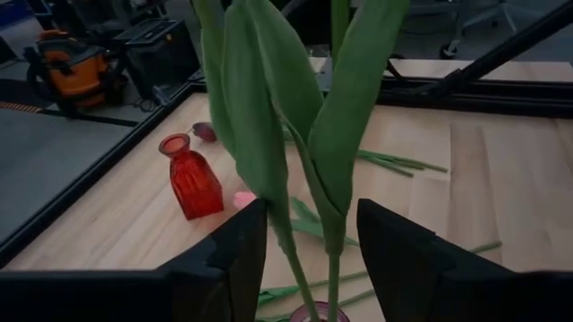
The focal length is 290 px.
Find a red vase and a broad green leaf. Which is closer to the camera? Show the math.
Red vase: at (195, 184), depth ≈ 36.6 cm
Broad green leaf: at (289, 72), depth ≈ 9.3 cm
Depths: 9.3 < 36.6
Closer to the camera: broad green leaf
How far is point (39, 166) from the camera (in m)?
1.964
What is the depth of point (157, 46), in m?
2.014
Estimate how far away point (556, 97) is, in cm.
43.3
